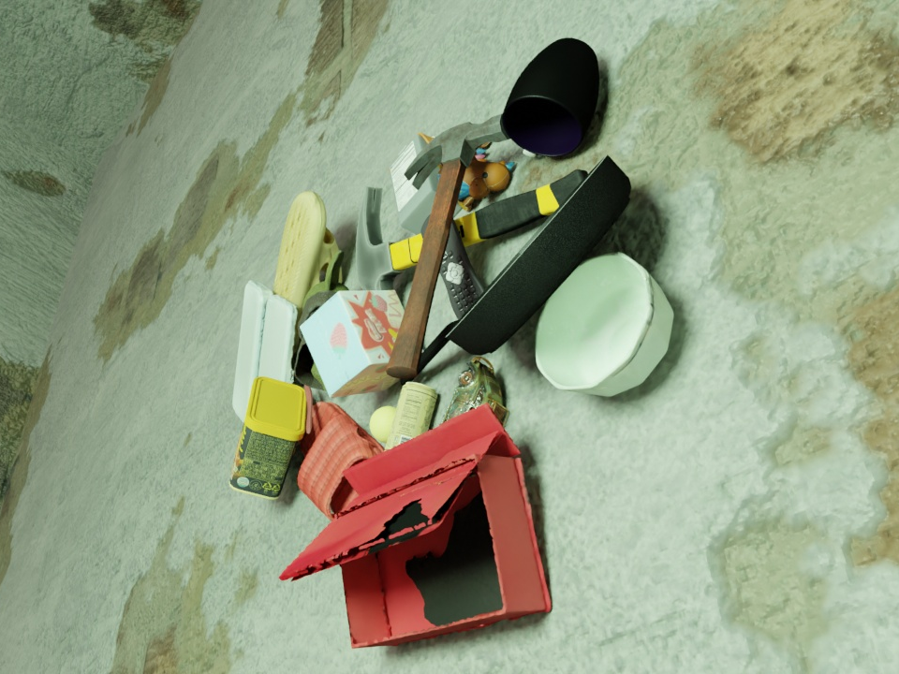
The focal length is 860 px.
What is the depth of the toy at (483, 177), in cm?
97.4
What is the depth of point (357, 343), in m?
0.92
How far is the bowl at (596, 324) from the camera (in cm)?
68.8
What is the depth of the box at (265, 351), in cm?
122.0
